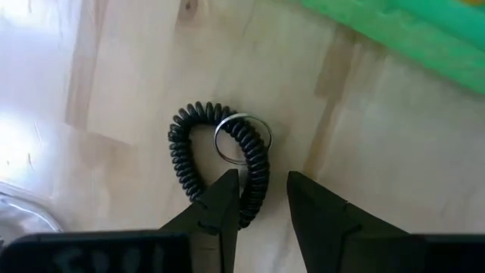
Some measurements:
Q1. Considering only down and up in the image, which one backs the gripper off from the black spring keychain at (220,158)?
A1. down

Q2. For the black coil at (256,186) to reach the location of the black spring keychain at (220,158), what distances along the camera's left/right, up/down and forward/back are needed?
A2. 0.6 inches left / 0.4 inches up / 0.3 inches forward

